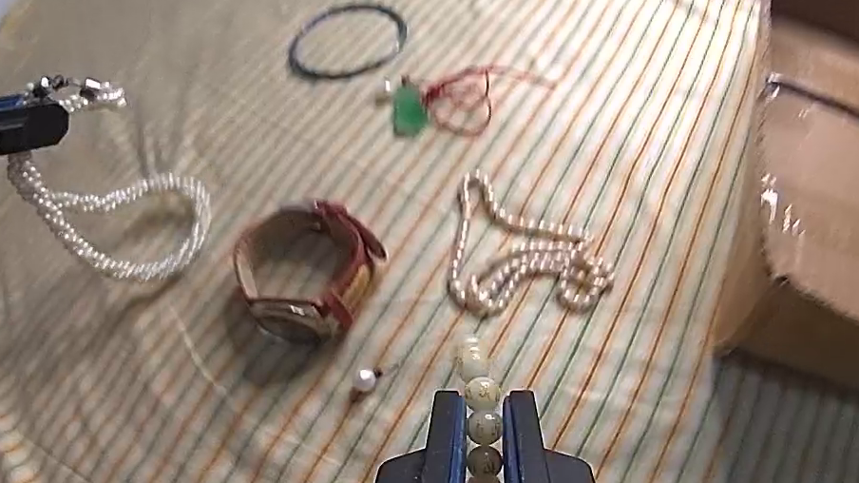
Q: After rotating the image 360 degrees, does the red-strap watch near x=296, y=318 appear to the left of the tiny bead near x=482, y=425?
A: yes
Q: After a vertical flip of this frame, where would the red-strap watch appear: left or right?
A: left
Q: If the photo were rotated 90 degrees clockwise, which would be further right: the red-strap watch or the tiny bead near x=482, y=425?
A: the red-strap watch
